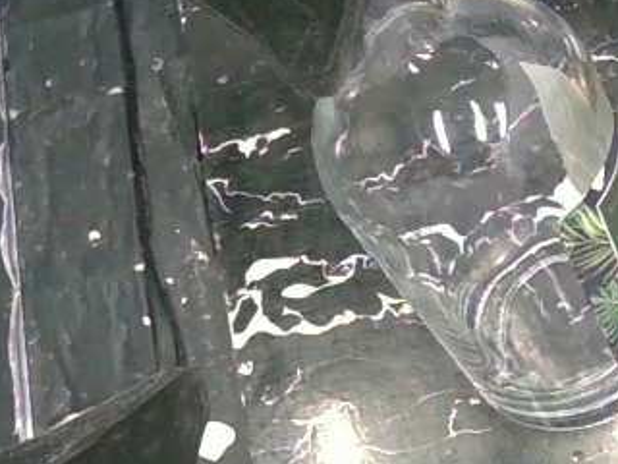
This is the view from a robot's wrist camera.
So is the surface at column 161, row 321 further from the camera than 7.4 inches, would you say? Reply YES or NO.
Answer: YES
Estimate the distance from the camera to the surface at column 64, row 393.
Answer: 16.4 inches
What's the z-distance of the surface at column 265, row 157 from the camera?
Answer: 16.6 inches
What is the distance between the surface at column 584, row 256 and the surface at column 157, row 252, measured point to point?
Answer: 9.4 inches
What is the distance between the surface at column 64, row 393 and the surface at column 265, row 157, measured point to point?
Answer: 5.8 inches
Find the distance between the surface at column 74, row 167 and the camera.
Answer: 17.7 inches
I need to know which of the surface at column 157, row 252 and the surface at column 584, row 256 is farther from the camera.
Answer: the surface at column 157, row 252
